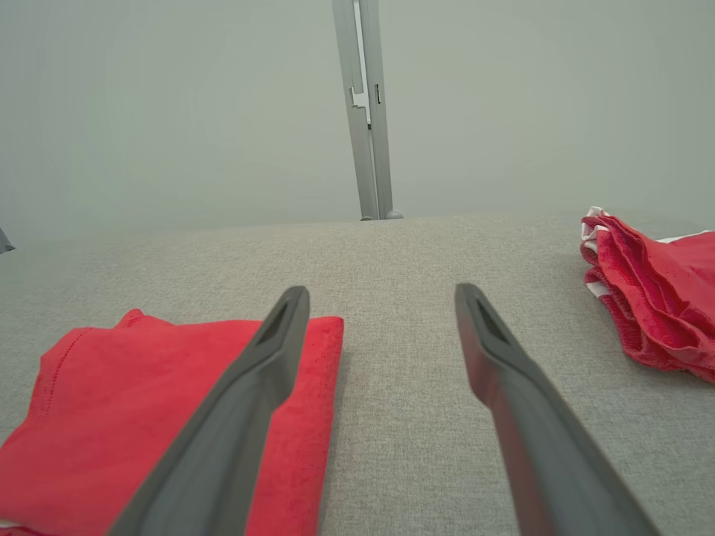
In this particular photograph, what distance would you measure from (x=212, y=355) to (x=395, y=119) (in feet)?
2.072

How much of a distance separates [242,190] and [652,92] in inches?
33.14

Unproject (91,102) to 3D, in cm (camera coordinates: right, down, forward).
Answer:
(-56.0, -34.9, 76.6)

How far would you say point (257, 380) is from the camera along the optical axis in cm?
7.6

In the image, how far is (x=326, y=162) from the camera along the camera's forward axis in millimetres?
787

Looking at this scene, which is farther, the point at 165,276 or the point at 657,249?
the point at 165,276

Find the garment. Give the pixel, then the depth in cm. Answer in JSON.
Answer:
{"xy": [138, 418], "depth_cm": 22.0}

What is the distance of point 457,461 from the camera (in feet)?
0.675

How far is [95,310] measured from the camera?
1.219ft

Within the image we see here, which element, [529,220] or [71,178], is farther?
[71,178]

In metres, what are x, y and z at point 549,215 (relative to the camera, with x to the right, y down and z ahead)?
(0.245, -0.067, 0.462)

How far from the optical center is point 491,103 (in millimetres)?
693

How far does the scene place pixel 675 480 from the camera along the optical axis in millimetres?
182

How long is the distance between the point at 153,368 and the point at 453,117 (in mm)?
677

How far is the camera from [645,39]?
60.6 cm

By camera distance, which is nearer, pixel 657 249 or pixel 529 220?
pixel 657 249

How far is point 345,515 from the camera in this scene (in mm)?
193

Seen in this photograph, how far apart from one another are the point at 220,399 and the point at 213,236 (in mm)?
475
